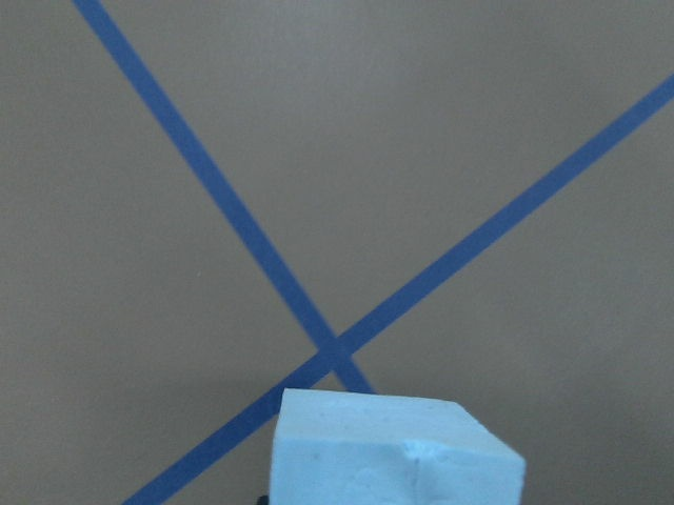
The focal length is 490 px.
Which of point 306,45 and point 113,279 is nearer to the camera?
point 113,279

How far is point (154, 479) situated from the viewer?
0.655ft

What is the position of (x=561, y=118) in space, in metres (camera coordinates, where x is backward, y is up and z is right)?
(-0.242, 0.068, 0.112)

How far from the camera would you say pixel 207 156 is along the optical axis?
220 millimetres

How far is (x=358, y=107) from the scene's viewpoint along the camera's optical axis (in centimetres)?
23.2

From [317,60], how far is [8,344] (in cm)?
18.4

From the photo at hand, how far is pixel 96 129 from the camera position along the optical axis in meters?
0.217

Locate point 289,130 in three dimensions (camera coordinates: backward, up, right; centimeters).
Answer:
(-22.6, 5.7, -2.2)

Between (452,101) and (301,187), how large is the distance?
0.086 metres

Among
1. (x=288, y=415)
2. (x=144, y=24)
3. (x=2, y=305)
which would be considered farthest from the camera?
(x=144, y=24)

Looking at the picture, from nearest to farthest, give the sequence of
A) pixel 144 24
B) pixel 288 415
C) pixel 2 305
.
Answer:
pixel 288 415 → pixel 2 305 → pixel 144 24

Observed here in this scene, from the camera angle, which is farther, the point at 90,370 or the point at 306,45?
the point at 306,45

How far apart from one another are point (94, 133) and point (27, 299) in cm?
7.7

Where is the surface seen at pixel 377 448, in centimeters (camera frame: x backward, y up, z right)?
(-13.1, -5.2, 1.1)

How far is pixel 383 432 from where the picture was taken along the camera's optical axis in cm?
14.1

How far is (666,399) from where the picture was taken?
227 millimetres

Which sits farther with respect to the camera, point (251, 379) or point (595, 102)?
point (595, 102)

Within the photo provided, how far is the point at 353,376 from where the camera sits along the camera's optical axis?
0.703 feet

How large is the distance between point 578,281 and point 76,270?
22.6cm

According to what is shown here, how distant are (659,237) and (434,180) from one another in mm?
116

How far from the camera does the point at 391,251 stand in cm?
22.3

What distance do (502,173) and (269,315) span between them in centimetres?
12.9

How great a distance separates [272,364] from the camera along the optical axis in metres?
0.211
